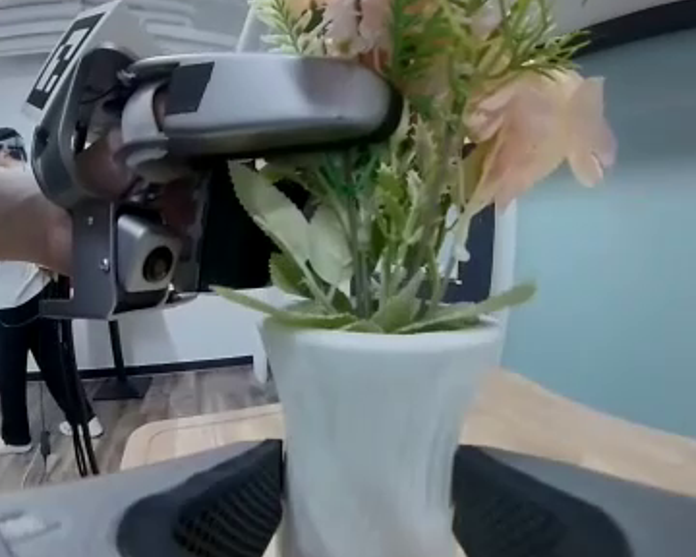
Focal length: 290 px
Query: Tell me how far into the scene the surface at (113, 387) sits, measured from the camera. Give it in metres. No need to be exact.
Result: It's roughly 1.83 metres from the lens.
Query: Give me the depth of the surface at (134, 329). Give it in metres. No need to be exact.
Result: The depth is 2.16 metres.
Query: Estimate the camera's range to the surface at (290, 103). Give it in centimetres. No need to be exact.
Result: I'd say 8 centimetres.
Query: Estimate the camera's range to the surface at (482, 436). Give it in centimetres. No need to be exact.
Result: Looks like 40 centimetres.
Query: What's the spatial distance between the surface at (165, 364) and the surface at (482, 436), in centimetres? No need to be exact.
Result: Best guess: 270 centimetres.
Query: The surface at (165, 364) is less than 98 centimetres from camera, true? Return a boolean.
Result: false
